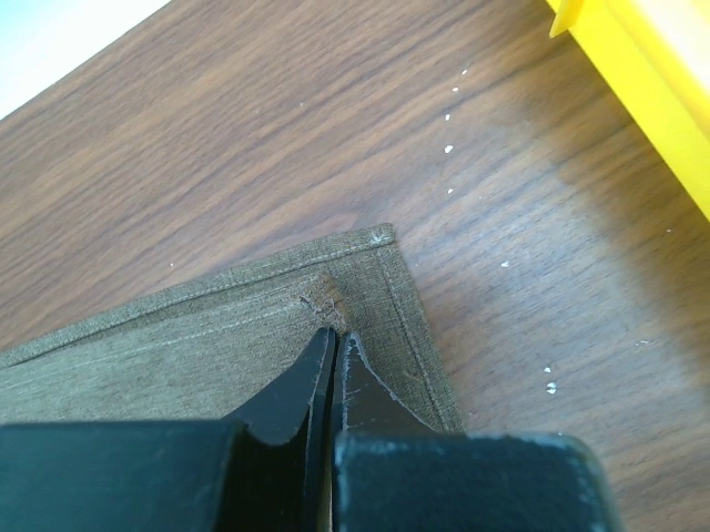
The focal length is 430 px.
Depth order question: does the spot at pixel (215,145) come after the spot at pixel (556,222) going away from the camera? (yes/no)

Yes.

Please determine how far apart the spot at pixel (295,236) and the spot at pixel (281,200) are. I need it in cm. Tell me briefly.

Estimated: 1.9 cm.

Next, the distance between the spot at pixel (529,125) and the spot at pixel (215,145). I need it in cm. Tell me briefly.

roughly 14.4 cm

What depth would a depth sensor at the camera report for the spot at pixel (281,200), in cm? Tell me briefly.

Roughly 20.0 cm from the viewpoint.

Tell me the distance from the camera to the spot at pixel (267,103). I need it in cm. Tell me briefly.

20.6 cm from the camera.

